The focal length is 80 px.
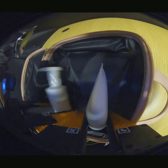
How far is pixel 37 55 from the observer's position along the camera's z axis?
0.730 feet

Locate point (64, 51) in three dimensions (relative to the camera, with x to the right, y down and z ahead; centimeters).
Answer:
(-5.4, -9.7, 17.6)

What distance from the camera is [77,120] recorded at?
101 mm

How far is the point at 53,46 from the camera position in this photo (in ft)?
0.54

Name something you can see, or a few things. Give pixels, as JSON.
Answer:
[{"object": "flat tube", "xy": [98, 102]}]

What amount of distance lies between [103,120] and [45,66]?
18.7 centimetres

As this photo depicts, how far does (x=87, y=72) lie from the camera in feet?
0.55

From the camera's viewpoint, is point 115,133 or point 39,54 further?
point 39,54

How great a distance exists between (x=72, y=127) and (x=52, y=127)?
0.03 metres

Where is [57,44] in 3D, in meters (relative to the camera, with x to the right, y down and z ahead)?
(-0.075, -0.116, 0.161)

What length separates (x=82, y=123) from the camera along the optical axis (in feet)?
0.30

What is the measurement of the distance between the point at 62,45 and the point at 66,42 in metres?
0.02

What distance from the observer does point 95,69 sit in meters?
0.16

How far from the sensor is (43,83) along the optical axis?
7.05 inches

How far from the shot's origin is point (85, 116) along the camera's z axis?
11.3 cm

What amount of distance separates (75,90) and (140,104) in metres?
0.14

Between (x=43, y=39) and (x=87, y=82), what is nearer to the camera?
(x=87, y=82)
